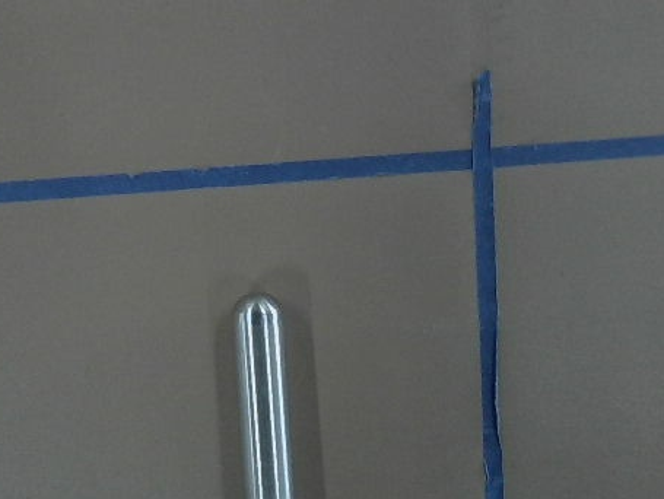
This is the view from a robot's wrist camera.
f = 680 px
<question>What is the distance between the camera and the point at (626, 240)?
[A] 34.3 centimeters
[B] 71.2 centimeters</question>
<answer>A</answer>
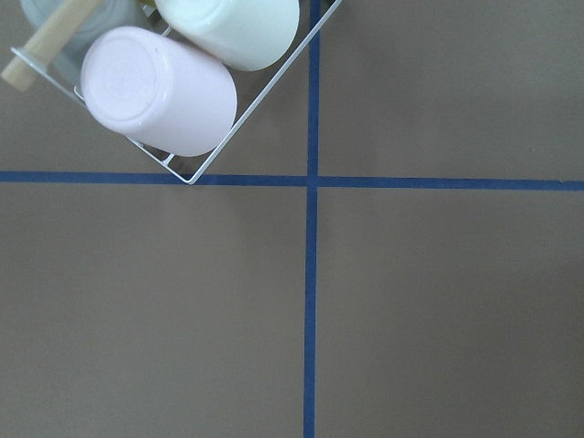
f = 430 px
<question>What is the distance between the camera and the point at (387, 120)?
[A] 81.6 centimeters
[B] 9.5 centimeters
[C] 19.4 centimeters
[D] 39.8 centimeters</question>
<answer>D</answer>
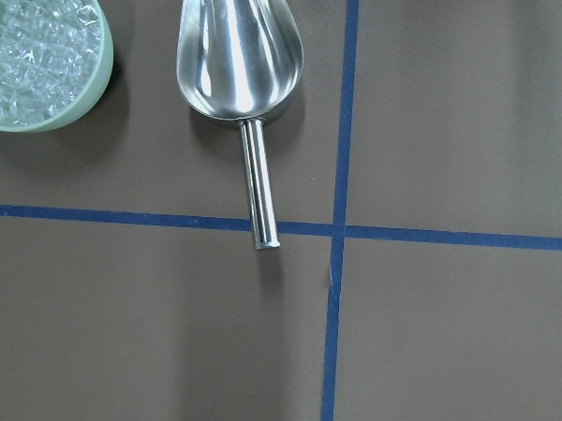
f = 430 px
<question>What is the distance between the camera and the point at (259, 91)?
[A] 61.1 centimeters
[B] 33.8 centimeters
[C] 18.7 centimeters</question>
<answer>B</answer>
